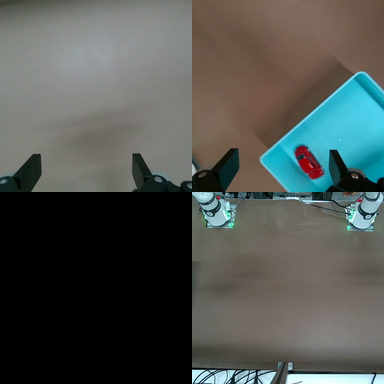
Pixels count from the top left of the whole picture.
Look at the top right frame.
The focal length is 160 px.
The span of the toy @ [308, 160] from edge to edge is 4 cm.
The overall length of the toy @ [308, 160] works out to 9 cm.
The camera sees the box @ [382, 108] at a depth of 38 cm.
